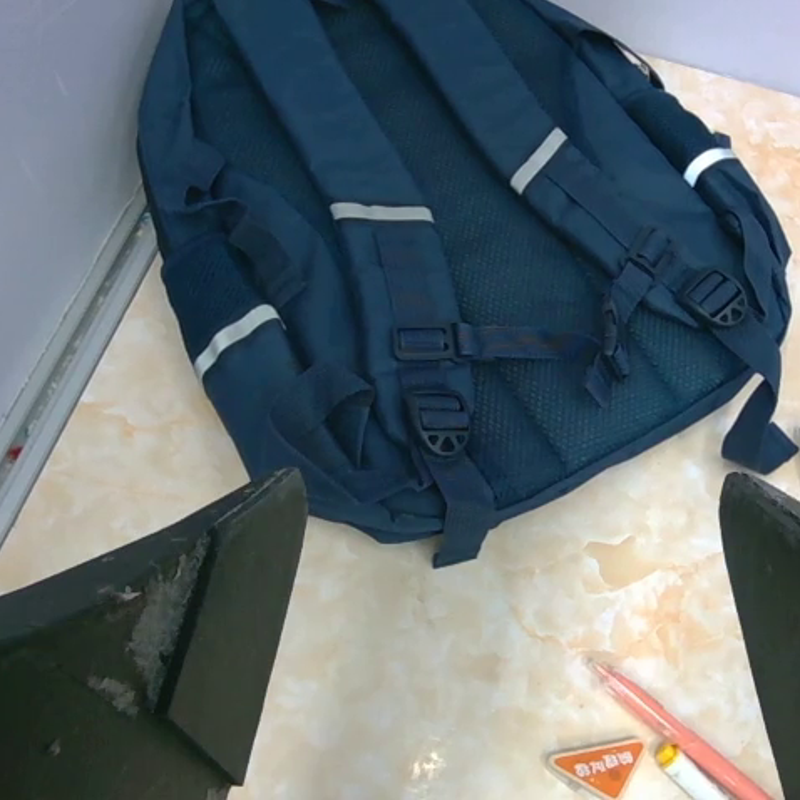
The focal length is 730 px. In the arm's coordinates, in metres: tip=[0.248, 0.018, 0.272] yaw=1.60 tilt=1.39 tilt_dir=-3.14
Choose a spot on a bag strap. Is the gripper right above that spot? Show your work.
Bag strap: at (670, 282)
Spot straight below the gripper: (429, 683)
Gap right in the image ~ 0.128 m
Gap up in the image ~ 0.221 m
Image right, in the arm's axes = (cos(yaw), sin(yaw)) = (cos(1.60), sin(1.60)) = (-0.029, 1.000)
Image up, in the arm's axes = (-sin(yaw), cos(yaw)) = (-1.000, -0.029)
Move = gap right * image right + gap up * image up = 0.128 * (-0.029, 1.000) + 0.221 * (-1.000, -0.029) = (-0.225, 0.122) m
Target = tip + move = (0.248, 0.018) + (-0.225, 0.122) = (0.023, 0.140) m
Length of the move = sqrt((-0.225)**2 + 0.122**2) = 0.256 m
Lined up (within 0.02 m)? 0.256 >= 0.02, so no
